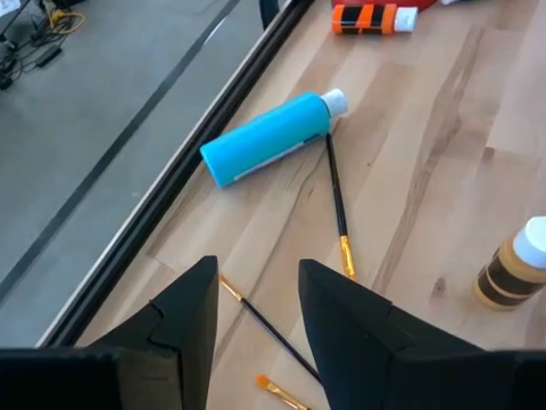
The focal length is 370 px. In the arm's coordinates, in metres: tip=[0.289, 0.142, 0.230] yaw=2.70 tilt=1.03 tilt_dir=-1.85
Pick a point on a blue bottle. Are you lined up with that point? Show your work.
Blue bottle: at (267, 137)
Where the gripper would land, going straight down: (316, 405)
Gap right in the picture ≈ -0.010 m
Gap up in the picture ≈ 0.239 m
Picture right, in the arm's axes = (cos(yaw), sin(yaw)) = (cos(2.70), sin(2.70)) = (-0.904, 0.427)
Picture up, in the arm's axes = (-sin(yaw), cos(yaw)) = (-0.427, -0.904)
Move = gap right × picture right + gap up × picture up = -0.010 × (-0.904, 0.427) + 0.239 × (-0.427, -0.904) = (-0.093, -0.220) m
Target = tip + move = (0.289, 0.142) + (-0.093, -0.220) = (0.196, -0.078) m
Distance to move = √((-0.093)² + (-0.220)²) = 0.239 m
Lined up (within 0.02 m)? 0.239 ≥ 0.02, so no
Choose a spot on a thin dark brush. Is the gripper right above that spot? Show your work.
Thin dark brush: at (281, 339)
Where the gripper would land, going straight down: (316, 405)
Gap right in the picture ≈ -0.022 m
Gap up in the picture ≈ 0.051 m
Picture right, in the arm's axes = (cos(yaw), sin(yaw)) = (cos(2.70), sin(2.70)) = (-0.904, 0.427)
Picture up, in the arm's axes = (-sin(yaw), cos(yaw)) = (-0.427, -0.904)
Move = gap right × picture right + gap up × picture up = -0.022 × (-0.904, 0.427) + 0.051 × (-0.427, -0.904) = (-0.002, -0.055) m
Target = tip + move = (0.289, 0.142) + (-0.002, -0.055) = (0.287, 0.087) m
Distance to move = √((-0.002)² + (-0.055)²) = 0.055 m
Lined up (within 0.02 m)? 0.055 ≥ 0.02, so no
